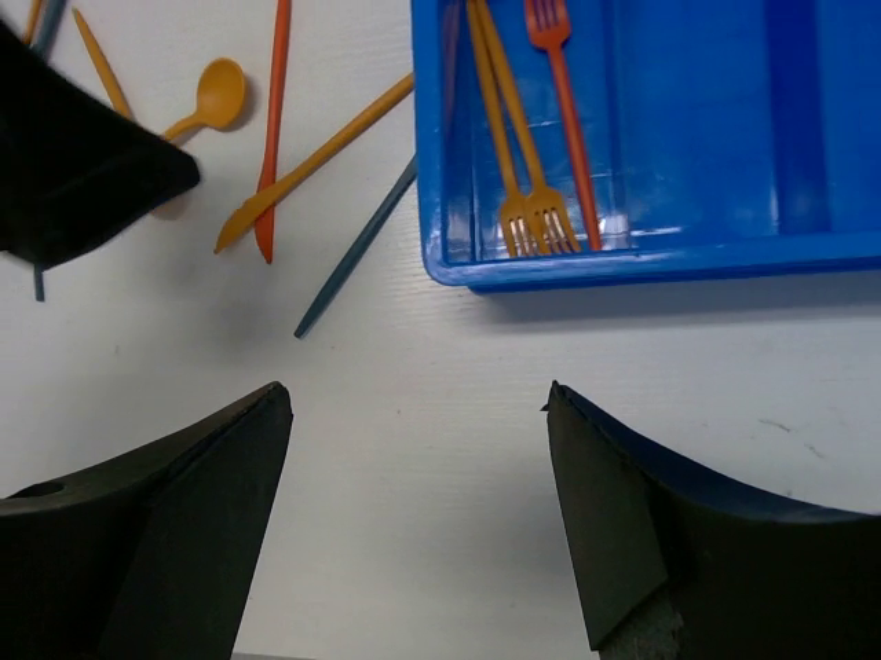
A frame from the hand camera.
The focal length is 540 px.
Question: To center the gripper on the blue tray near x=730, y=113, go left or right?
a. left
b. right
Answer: b. right

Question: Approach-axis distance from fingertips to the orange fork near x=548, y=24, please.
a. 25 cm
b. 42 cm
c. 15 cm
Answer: a. 25 cm

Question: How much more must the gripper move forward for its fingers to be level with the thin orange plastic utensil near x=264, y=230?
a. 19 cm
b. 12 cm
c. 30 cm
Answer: a. 19 cm

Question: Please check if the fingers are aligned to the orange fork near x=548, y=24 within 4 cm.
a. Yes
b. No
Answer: b. No

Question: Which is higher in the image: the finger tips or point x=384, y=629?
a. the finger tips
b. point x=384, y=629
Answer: a. the finger tips

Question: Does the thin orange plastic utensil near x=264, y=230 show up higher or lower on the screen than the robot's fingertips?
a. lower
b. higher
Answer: b. higher

